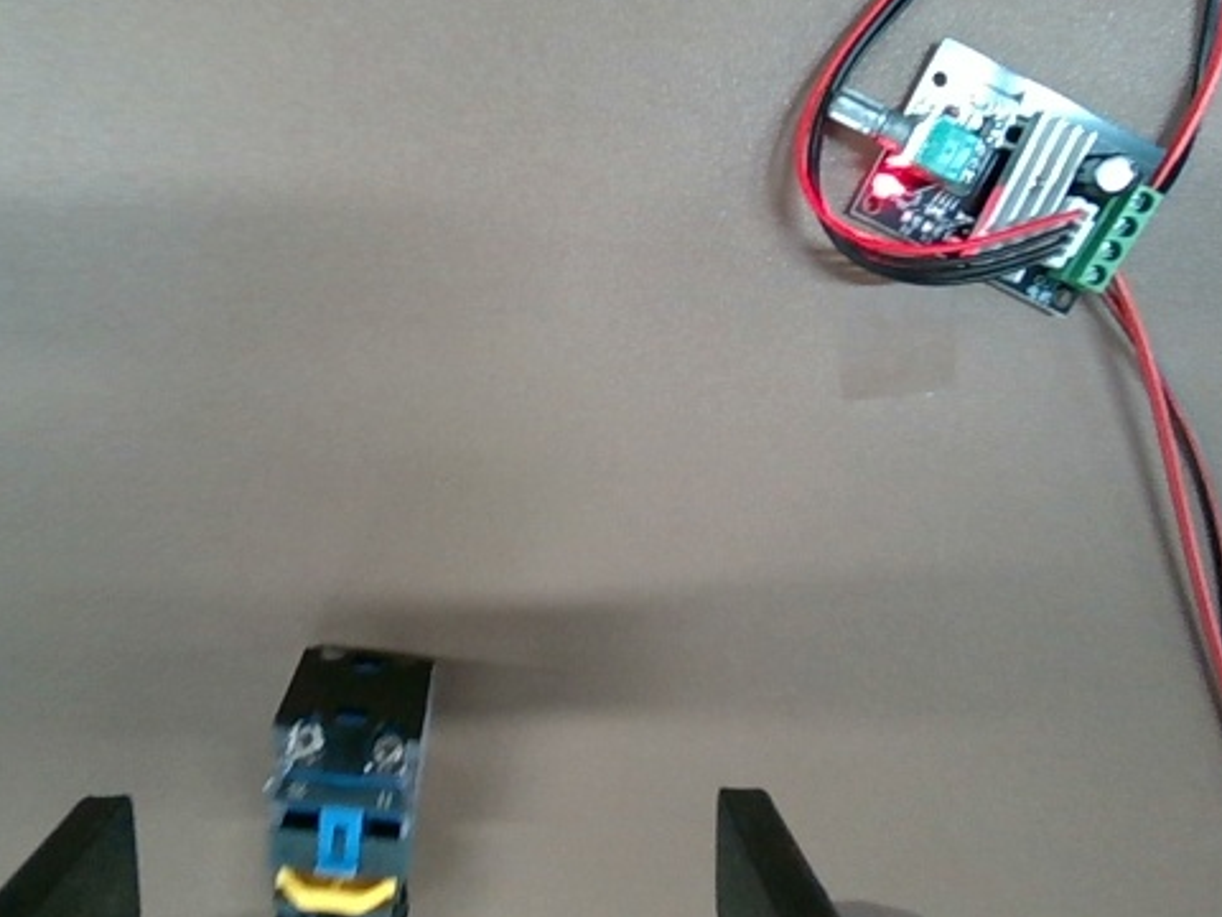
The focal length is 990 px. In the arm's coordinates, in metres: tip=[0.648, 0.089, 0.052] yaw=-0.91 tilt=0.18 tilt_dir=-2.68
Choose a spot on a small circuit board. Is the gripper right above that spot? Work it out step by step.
Small circuit board: pixel (999, 151)
Going straight down, the gripper lands at: (458, 645)
Error right in the picture ~ 0.106 m
Error up in the picture ~ 0.106 m
Picture right, in the arm's axes = (cos(yaw), sin(yaw)) = (cos(-0.91), sin(-0.91)) = (0.614, -0.790)
Picture up, in the arm's axes = (-sin(yaw), cos(yaw)) = (0.790, 0.614)
Move = error right * picture right + error up * picture up = 0.106 * (0.614, -0.790) + 0.106 * (0.790, 0.614) = (0.149, -0.019) m
Goal = tip + move = (0.648, 0.089) + (0.149, -0.019) = (0.797, 0.070) m
Length of the move = sqrt(0.149**2 + (-0.019)**2) = 0.150 m
Lined up (within 0.02 m)? 0.150 >= 0.02, so no
